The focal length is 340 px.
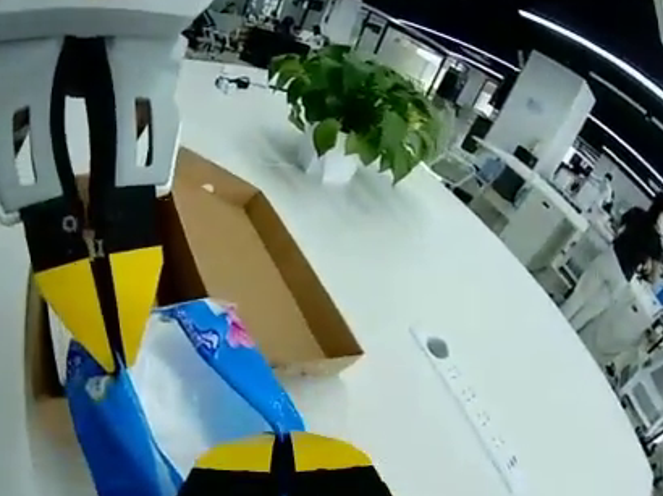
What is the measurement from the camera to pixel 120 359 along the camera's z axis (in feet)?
0.346

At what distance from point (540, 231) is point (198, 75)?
9.144 feet

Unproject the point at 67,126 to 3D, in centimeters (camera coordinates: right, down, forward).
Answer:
(-58.2, -30.1, 56.9)

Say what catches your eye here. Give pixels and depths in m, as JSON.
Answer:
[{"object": "pack", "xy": [194, 386], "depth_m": 0.121}, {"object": "open brown cardboard shoe box", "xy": [266, 265], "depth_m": 0.428}, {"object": "potted plant", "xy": [363, 102], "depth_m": 0.600}, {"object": "white power strip", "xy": [468, 404], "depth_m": 0.412}]

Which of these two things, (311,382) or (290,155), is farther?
(290,155)

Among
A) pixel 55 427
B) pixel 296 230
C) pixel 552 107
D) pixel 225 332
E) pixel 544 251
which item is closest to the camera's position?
pixel 225 332

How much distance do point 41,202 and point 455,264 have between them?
0.719 meters

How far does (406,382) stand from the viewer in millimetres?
404

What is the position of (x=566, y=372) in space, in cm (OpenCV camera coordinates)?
(53.1, 25.0, 58.4)

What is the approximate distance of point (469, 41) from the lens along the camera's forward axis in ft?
16.317

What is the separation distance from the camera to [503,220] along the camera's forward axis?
12.301 feet

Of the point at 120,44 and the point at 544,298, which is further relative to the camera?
the point at 544,298

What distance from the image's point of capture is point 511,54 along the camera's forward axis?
181.14 inches

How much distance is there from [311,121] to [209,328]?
1.931 ft

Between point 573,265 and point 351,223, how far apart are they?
2710mm

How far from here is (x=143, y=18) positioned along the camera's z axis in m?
0.083

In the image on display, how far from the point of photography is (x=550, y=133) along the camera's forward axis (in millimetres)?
4185

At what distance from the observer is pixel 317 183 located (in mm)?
731
